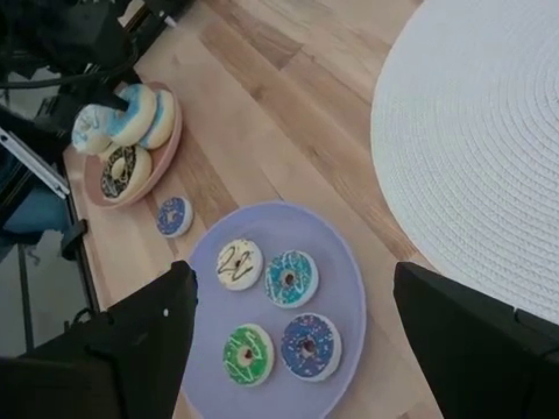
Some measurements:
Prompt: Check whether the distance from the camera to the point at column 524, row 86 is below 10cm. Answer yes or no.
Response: No

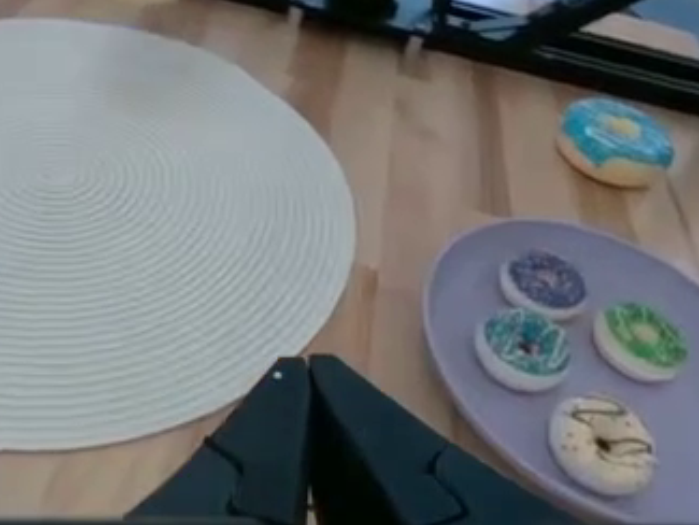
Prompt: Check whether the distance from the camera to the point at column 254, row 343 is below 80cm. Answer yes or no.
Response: Yes

